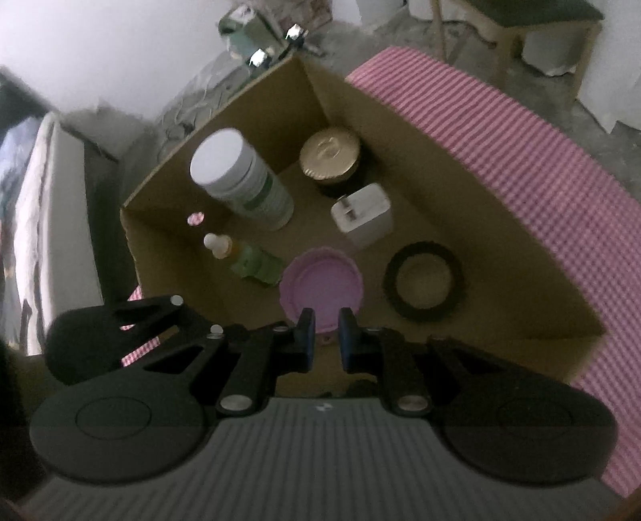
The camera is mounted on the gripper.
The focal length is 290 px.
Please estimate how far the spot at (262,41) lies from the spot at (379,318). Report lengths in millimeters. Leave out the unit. 1465
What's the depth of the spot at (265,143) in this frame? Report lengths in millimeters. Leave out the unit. 297
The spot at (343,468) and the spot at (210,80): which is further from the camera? spot at (210,80)
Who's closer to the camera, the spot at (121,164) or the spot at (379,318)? spot at (379,318)
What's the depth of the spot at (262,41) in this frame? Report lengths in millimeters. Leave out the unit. 1185
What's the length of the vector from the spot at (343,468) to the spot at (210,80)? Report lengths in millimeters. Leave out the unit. 1774
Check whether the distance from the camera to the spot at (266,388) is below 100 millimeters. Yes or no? Yes
